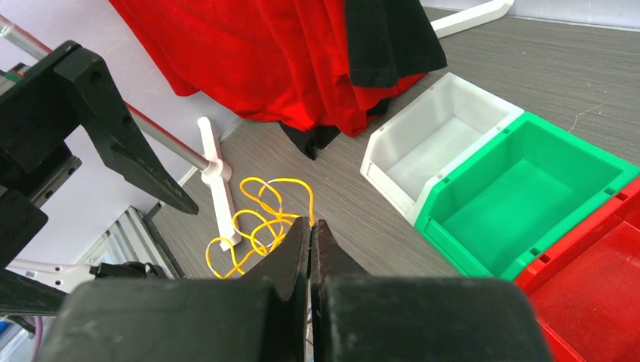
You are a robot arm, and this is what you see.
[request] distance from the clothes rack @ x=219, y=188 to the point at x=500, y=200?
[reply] 464mm
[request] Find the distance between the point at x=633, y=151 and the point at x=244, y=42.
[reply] 516mm
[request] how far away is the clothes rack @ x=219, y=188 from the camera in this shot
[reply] 617mm
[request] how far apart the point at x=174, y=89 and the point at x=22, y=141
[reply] 538mm
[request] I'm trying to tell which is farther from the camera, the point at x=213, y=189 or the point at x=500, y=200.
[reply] the point at x=213, y=189
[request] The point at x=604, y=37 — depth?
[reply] 462mm
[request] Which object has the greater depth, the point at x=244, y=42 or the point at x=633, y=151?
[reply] the point at x=244, y=42
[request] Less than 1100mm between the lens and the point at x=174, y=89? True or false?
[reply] true
